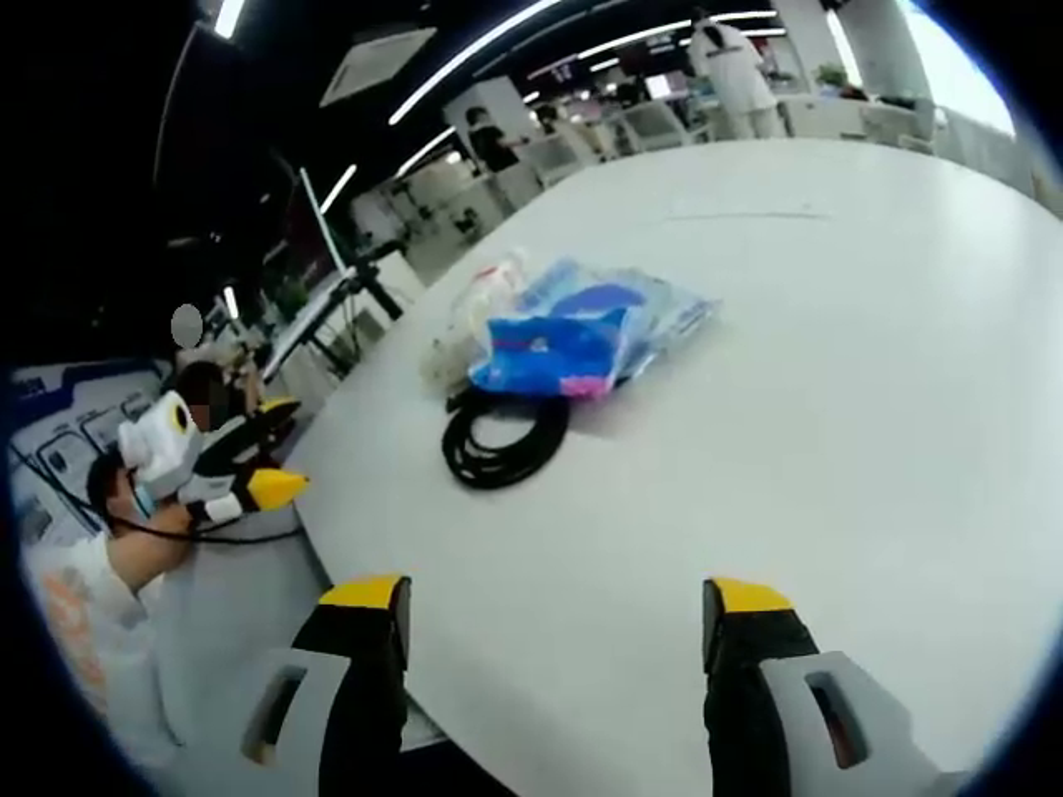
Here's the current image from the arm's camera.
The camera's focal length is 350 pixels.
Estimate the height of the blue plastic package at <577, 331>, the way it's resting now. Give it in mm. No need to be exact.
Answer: It stands 48 millimeters high.
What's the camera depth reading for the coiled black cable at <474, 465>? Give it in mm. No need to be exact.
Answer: 250 millimeters or so.
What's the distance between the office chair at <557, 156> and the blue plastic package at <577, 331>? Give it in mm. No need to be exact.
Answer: About 2825 millimeters, straight-line.
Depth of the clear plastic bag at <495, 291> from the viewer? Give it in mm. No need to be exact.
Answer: 380 millimeters from the camera.
